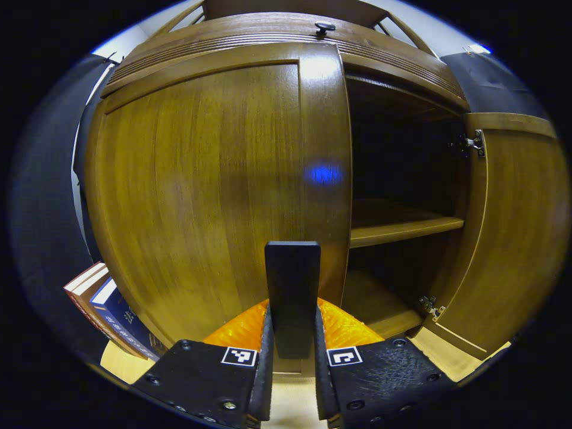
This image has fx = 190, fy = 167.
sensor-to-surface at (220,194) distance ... 0.12 m
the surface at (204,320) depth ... 0.14 m
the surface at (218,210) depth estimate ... 0.12 m
